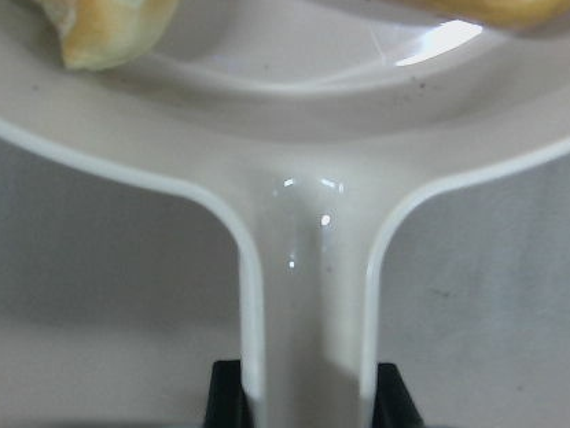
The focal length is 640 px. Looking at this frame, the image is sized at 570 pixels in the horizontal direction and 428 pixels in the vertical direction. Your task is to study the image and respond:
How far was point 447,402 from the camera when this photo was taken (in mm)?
287

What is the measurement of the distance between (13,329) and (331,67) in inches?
6.82

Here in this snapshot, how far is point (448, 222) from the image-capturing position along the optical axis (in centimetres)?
27.7

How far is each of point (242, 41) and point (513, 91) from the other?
7.7 cm

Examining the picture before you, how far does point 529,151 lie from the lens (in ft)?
0.474

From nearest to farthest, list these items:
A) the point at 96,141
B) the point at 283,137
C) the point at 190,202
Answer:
the point at 96,141 < the point at 283,137 < the point at 190,202

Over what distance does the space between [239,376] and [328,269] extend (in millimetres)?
31

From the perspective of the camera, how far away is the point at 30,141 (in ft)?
0.419

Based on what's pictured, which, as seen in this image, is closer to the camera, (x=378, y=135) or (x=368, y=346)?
(x=368, y=346)

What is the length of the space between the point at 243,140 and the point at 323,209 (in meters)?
0.031

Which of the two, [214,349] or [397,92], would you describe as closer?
[397,92]

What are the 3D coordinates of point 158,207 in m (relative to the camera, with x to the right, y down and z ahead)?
(-0.052, -0.003, 0.264)

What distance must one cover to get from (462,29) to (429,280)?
0.121 metres

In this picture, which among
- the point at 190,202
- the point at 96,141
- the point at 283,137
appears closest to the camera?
the point at 96,141

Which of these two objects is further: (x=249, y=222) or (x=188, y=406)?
(x=188, y=406)

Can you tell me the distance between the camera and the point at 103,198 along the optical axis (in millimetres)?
262

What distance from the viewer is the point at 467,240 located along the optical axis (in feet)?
0.914

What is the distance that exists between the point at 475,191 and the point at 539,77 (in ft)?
0.357

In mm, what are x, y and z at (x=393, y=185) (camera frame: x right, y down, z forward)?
(24, -6, 146)

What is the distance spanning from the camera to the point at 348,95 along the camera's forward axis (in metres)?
0.189

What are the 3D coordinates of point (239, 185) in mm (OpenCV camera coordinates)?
(-10, -6, 148)

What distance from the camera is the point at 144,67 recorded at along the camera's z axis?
0.185 metres

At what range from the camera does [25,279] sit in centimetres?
26.2
